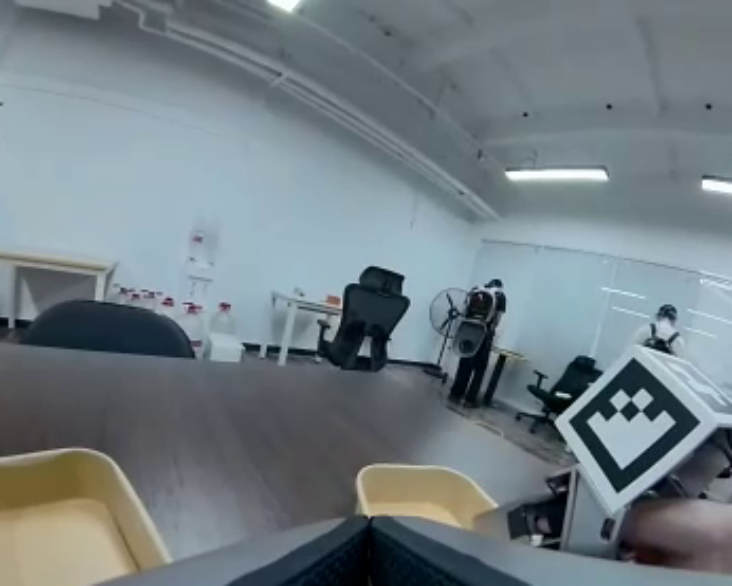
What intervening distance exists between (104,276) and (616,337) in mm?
5056

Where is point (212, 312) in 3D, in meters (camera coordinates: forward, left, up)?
(2.899, 1.466, -0.144)

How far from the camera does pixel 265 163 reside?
10.246ft

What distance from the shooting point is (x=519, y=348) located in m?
4.200

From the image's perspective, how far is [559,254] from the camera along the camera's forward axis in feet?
13.561

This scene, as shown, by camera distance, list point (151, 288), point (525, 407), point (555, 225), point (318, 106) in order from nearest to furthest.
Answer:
point (151, 288)
point (318, 106)
point (525, 407)
point (555, 225)

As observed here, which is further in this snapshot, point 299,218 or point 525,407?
point 525,407

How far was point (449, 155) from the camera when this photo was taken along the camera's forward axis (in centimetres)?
442.7

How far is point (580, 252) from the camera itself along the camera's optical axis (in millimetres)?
3918

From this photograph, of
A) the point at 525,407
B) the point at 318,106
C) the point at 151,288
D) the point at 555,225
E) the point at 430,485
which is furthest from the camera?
the point at 555,225

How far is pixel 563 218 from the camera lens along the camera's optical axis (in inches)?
165.05

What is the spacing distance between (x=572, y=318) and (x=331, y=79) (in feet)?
13.227

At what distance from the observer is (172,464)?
0.751ft

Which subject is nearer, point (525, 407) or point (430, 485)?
point (430, 485)

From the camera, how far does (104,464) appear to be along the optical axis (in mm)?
152

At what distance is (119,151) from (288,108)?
1.671m

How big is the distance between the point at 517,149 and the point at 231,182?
3.686m

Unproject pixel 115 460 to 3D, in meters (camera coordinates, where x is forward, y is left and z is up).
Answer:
(0.206, 0.218, -0.133)

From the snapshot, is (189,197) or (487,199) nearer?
(189,197)

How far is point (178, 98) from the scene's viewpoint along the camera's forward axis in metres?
2.555

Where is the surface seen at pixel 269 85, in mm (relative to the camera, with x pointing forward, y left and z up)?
(3035, 948, 2144)

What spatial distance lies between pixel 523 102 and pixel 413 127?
1.352 meters

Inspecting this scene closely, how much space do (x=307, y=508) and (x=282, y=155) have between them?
11.430ft
